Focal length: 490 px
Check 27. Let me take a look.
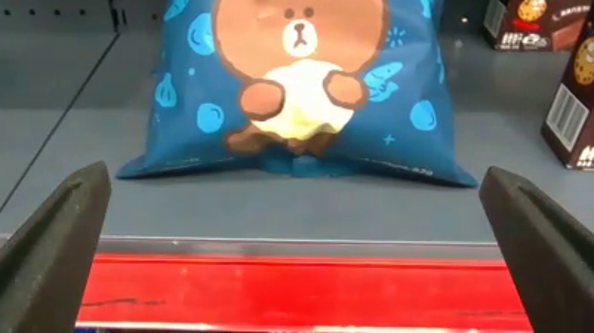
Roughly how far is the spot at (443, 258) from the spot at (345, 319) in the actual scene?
0.058 meters.

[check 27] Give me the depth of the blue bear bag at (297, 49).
0.242 meters.

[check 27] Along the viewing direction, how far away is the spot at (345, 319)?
0.246 meters.

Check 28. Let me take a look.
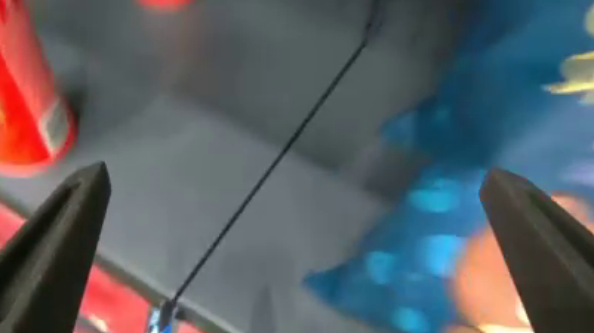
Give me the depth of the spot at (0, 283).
0.079 meters.

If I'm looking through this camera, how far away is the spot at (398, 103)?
0.386 meters.

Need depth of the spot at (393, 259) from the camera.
0.244 meters.

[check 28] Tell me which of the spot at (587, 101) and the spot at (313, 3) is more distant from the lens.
The spot at (313, 3).

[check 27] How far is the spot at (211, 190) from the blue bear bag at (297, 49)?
0.091 meters.

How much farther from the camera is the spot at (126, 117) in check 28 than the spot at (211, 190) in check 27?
0.078 meters.

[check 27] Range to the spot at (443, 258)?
0.245 meters.

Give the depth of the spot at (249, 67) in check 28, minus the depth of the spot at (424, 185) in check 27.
0.109 meters.

